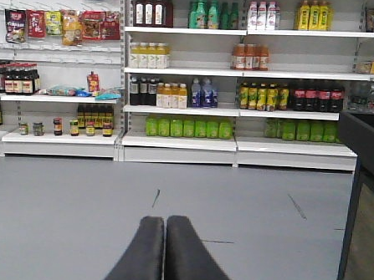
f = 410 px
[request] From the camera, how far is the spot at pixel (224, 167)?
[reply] It's about 308.4 cm away.
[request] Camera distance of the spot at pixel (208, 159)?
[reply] 309.4 cm or so.
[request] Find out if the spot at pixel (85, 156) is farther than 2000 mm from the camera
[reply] Yes.
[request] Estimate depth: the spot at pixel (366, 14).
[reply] Roughly 303.8 cm.
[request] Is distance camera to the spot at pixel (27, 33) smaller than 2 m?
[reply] No.
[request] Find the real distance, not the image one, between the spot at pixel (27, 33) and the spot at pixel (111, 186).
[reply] I'd say 146.6 cm.
